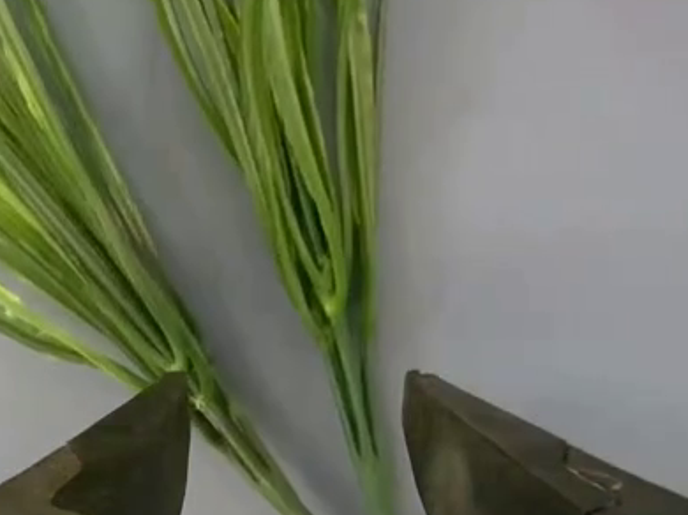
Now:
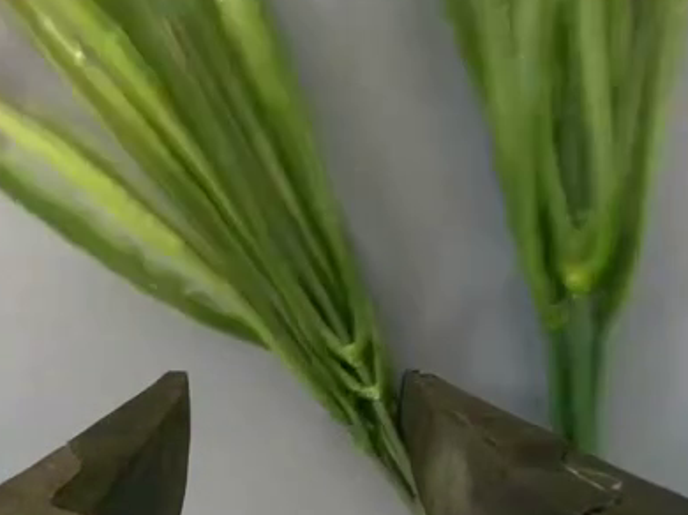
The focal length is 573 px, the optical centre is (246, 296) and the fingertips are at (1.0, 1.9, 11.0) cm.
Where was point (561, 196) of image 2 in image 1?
[304, 245]
